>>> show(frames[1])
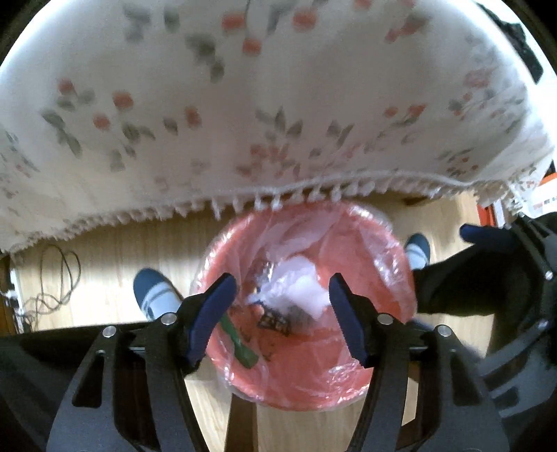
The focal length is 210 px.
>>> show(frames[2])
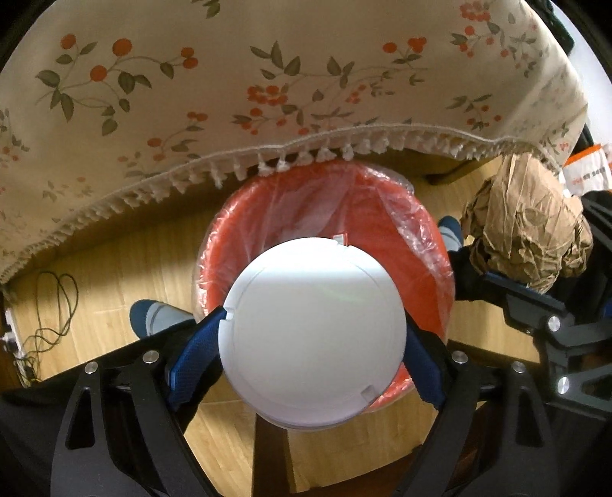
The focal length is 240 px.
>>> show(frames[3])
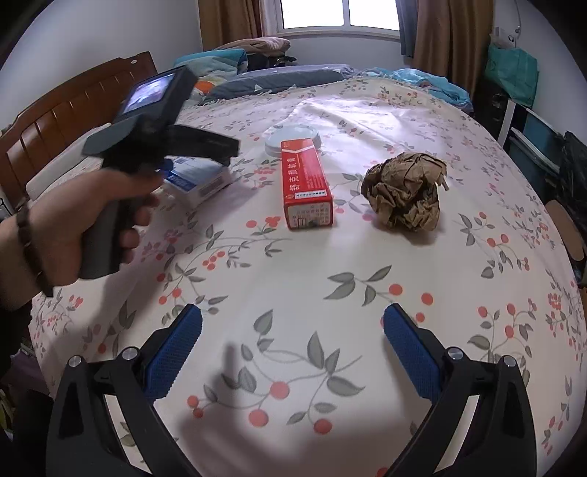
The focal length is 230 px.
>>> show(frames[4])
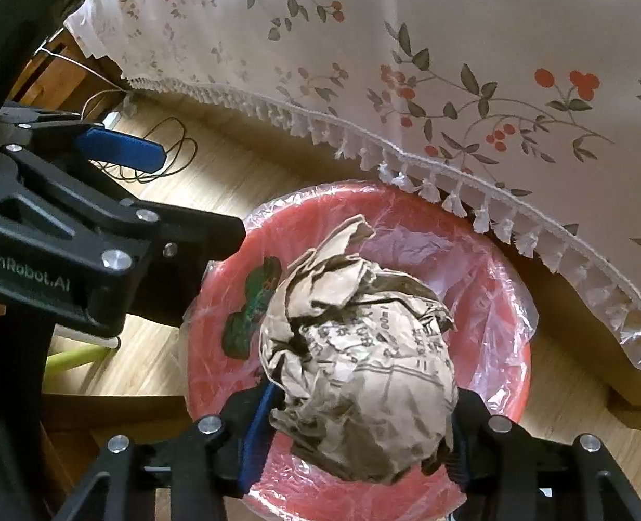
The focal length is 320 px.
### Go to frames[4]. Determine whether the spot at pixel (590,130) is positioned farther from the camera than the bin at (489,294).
no

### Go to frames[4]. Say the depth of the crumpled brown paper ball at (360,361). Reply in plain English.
Close to 3.2 inches.

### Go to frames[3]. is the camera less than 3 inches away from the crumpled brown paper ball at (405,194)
no

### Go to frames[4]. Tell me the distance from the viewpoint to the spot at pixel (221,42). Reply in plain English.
It's roughly 10.5 inches from the lens.

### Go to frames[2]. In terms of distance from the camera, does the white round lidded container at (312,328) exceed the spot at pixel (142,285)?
no

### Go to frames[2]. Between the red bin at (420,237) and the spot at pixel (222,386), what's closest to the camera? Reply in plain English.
The red bin at (420,237) is the nearer one.

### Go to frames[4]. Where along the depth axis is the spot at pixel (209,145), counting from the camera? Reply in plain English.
Depth: 30.3 inches.

